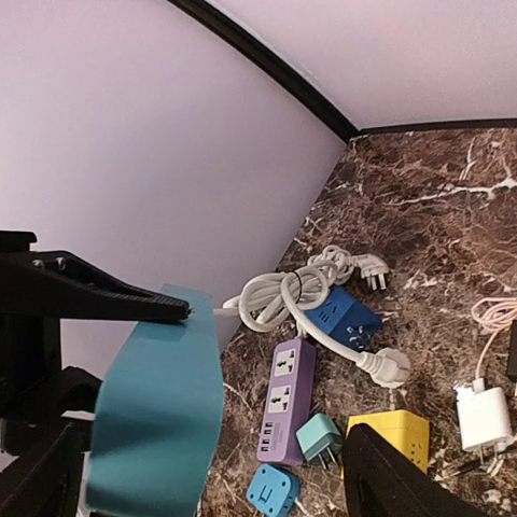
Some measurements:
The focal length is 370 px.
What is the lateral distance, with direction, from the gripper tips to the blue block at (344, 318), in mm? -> For the blue block at (344, 318): 138 mm right.
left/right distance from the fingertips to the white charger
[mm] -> Close to 214 mm right.
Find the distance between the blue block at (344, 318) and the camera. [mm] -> 374 mm.
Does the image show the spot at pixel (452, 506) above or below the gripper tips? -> In the image, the spot at pixel (452, 506) is below the gripper tips.
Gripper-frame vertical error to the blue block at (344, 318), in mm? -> It's 130 mm down.
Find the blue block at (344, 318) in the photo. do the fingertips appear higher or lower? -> The fingertips are lower in the photo.
